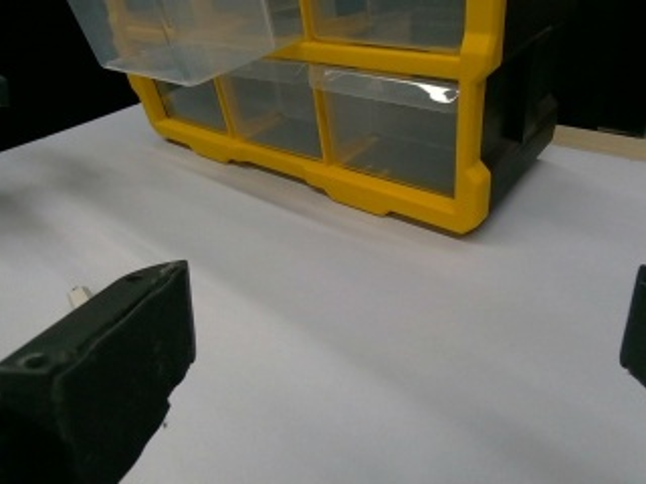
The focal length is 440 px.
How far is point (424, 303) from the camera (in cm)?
25.7
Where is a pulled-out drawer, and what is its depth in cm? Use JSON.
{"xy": [186, 35], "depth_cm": 24.3}
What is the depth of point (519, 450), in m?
0.184
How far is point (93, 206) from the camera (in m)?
0.394
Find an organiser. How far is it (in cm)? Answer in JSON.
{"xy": [390, 111], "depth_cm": 29.5}
